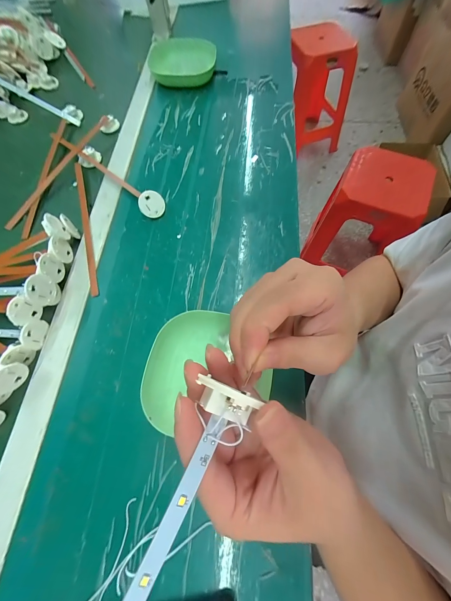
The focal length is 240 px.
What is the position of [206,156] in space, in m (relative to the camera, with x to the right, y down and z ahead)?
(-0.033, -0.273, 0.469)

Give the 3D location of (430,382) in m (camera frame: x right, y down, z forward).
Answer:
(0.180, 0.072, 0.196)

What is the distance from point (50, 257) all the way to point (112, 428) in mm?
235

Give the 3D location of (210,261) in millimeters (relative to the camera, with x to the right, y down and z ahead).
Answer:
(-20, -58, 365)

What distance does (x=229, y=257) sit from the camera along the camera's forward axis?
0.37 meters

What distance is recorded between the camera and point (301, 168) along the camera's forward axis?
4.658 feet

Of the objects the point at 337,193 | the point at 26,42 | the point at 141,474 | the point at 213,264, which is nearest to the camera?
the point at 141,474

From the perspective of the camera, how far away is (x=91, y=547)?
24.2 centimetres

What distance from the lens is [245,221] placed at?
39.0 cm

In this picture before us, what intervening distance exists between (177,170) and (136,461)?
0.45m

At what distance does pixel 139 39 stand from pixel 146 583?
3.471 ft

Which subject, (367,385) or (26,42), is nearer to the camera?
(367,385)

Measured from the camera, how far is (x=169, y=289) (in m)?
0.35

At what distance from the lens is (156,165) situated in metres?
0.46

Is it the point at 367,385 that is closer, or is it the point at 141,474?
the point at 141,474

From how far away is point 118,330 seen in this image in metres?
0.33

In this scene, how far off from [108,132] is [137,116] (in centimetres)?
6.9

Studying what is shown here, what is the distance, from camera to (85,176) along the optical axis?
46.6cm

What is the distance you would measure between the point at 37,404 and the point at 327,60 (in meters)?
1.66

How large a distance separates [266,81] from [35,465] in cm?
78.4

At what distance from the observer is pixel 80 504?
25.7 centimetres

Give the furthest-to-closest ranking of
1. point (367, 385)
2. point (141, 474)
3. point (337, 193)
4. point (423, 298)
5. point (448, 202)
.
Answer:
point (448, 202), point (337, 193), point (367, 385), point (141, 474), point (423, 298)

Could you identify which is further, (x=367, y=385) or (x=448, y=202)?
(x=448, y=202)
